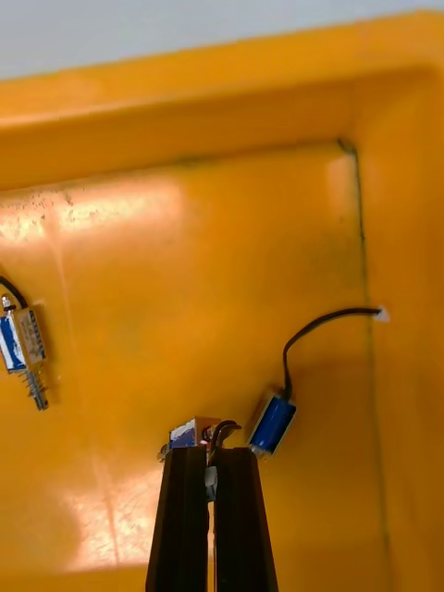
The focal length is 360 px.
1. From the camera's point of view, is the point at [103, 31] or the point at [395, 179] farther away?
the point at [103, 31]
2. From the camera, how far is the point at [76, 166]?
16.2 cm
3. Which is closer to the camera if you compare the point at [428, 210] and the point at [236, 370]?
the point at [428, 210]
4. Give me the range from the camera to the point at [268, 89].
11.1 cm
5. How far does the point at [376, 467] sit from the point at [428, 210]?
14.2 cm
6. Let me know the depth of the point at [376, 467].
19.4 cm
